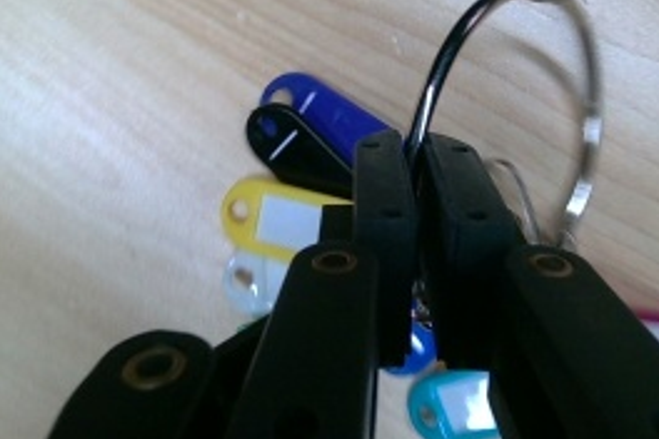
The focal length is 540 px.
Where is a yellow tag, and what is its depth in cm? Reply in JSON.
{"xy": [273, 210], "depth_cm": 14.1}
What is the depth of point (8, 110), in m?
0.159
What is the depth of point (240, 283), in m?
0.167
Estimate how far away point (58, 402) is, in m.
0.170
